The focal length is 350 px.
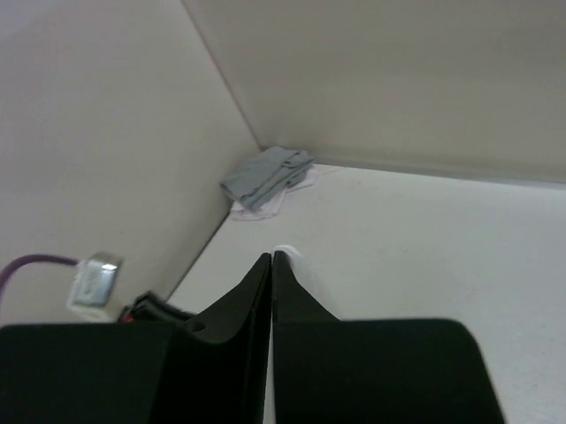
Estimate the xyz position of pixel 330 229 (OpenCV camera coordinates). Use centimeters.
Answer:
(10.0, 3.1, 76.3)

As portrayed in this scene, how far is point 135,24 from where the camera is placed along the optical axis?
70.9 cm

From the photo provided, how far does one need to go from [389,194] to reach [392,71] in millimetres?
254

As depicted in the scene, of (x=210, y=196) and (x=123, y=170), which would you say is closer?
(x=123, y=170)

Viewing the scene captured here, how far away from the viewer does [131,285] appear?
0.815 meters

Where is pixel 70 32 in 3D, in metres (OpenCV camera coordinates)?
(-0.384, -0.328, 0.616)

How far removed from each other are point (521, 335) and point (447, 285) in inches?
4.84

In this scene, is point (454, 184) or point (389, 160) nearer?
point (454, 184)

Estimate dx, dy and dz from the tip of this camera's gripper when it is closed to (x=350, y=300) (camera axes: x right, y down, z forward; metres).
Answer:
(0.126, 0.138, 0.488)

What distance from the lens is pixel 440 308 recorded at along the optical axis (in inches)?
22.38

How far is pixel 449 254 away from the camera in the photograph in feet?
2.040

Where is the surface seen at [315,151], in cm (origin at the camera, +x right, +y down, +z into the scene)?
(8.5, -17.6, 96.0)

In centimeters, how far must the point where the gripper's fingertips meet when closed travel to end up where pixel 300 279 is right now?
56.9

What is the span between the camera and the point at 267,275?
11.7 centimetres

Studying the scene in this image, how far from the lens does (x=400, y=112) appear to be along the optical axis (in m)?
0.710

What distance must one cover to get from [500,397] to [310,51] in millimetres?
672

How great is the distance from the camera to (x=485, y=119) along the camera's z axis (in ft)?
2.044

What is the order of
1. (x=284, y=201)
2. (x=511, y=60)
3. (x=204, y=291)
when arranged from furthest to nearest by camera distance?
(x=284, y=201) → (x=204, y=291) → (x=511, y=60)

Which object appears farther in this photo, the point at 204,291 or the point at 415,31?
the point at 204,291

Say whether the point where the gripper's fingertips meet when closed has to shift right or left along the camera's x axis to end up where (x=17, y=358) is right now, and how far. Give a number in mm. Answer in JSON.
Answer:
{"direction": "left", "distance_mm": 20}

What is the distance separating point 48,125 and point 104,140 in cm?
10.4

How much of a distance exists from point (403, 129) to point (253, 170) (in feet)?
1.344

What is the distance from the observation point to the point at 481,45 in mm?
532

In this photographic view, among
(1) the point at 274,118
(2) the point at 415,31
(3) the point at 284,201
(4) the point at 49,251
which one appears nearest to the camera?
(2) the point at 415,31

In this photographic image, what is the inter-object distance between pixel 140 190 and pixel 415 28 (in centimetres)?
63.7

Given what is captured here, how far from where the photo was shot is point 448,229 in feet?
2.148

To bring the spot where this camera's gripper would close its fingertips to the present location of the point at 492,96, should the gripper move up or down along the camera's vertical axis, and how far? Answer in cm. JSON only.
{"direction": "up", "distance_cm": 22.1}
